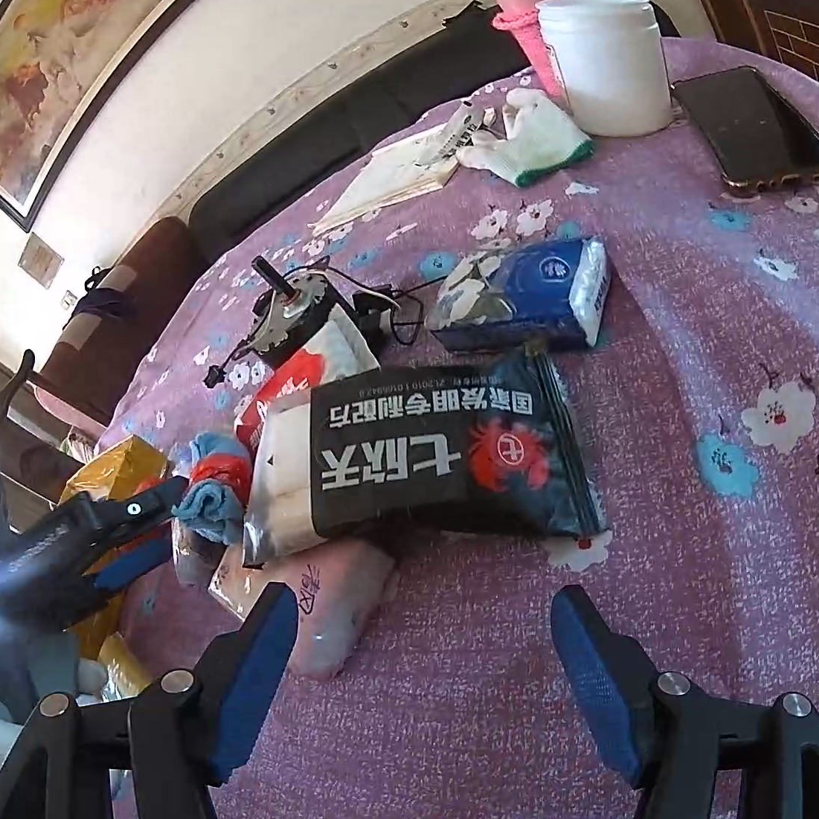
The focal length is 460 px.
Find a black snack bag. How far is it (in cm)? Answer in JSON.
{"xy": [448, 448], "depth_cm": 14.1}
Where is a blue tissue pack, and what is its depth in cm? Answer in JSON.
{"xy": [547, 293], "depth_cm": 16.7}
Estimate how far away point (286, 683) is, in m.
0.170
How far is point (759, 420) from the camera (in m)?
0.117
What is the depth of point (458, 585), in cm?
15.3
